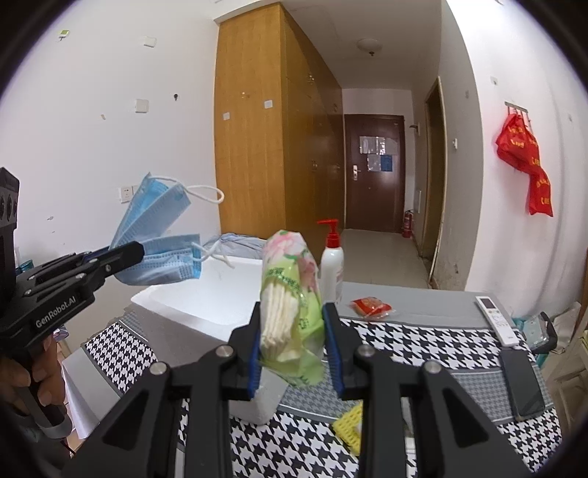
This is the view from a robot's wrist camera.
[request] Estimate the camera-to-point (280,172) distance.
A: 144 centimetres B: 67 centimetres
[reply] A
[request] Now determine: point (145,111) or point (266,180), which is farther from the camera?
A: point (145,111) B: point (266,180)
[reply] B
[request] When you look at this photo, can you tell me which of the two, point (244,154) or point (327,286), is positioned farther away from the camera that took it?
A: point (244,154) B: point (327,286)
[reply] A
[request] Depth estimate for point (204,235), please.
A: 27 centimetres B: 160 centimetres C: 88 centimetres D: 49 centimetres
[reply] B
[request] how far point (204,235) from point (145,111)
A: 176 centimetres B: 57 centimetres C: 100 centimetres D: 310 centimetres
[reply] C
